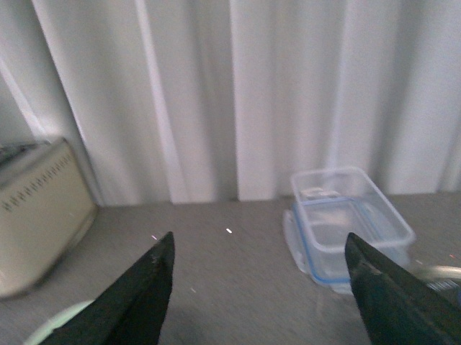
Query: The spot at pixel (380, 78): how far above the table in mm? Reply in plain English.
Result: It's 229 millimetres up.
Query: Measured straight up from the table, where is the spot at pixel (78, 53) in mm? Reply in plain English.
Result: It's 308 millimetres up.
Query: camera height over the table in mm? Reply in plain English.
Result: It's 331 millimetres up.
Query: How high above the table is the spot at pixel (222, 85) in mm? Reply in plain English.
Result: Its height is 234 millimetres.
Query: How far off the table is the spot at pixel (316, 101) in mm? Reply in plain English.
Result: It's 195 millimetres up.
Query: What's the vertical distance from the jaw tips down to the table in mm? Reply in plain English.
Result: The tips are 263 millimetres up.
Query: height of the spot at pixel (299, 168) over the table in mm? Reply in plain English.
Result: Its height is 64 millimetres.
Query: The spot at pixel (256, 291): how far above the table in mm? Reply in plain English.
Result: Its height is 0 millimetres.
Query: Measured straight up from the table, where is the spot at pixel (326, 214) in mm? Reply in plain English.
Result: It's 0 millimetres up.
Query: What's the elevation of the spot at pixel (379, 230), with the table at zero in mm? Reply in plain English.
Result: Its height is 18 millimetres.
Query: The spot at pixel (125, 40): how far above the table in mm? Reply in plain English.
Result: It's 319 millimetres up.
